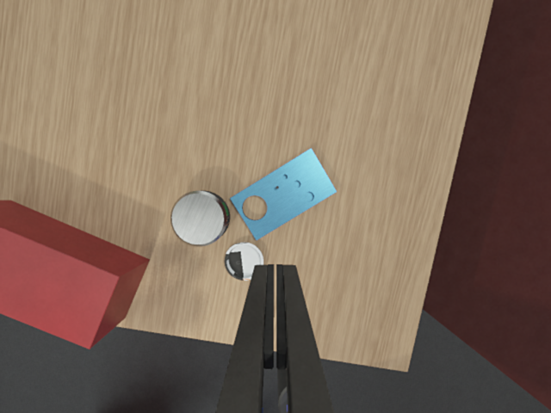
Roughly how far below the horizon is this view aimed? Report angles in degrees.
86
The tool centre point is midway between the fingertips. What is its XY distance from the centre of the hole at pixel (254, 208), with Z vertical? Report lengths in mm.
29
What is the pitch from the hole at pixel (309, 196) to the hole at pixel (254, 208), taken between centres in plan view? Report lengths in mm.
89
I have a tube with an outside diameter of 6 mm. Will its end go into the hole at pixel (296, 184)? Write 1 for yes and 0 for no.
1
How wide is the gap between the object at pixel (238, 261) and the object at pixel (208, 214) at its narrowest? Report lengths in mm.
23
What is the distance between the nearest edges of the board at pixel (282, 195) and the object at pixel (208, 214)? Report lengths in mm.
10
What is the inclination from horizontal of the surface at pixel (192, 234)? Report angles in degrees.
0
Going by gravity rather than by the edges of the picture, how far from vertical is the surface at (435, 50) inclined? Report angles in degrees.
90
